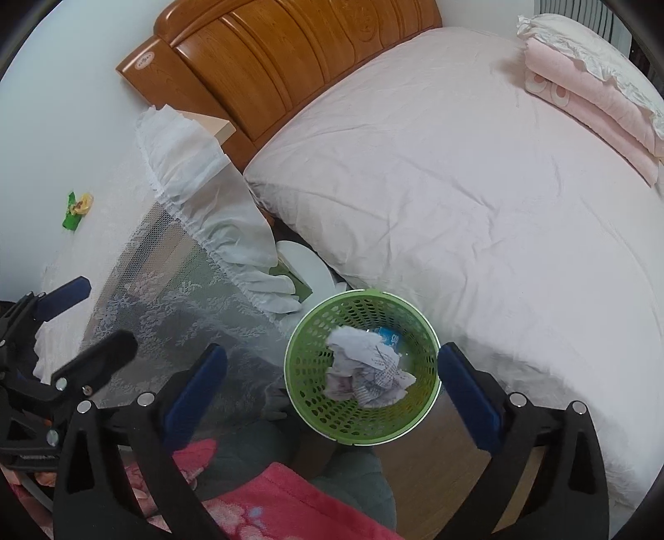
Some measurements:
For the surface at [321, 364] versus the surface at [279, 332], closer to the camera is the surface at [279, 332].
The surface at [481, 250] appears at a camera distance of 42 centimeters.
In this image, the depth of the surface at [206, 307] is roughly 35 centimeters.
